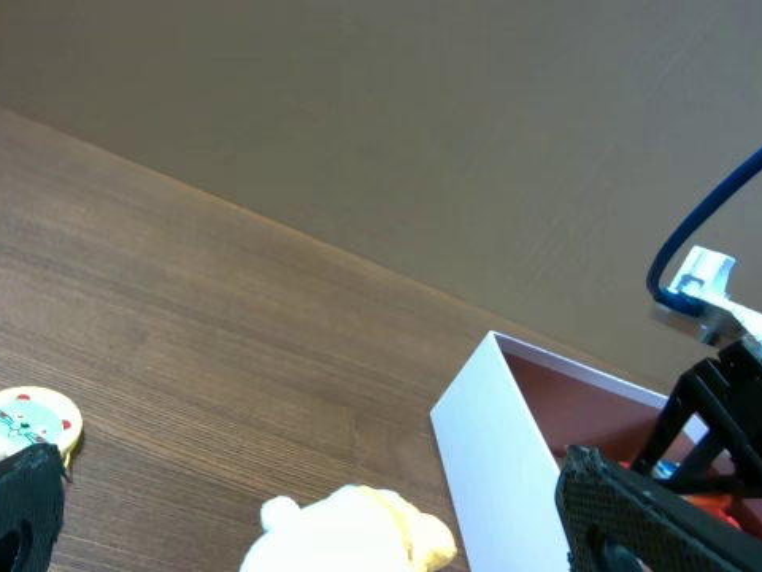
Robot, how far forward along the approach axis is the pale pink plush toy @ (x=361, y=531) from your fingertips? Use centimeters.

7.7 cm.

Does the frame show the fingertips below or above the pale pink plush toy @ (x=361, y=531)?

Above.

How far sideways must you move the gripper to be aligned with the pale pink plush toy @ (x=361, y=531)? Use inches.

Right 0.8 in.

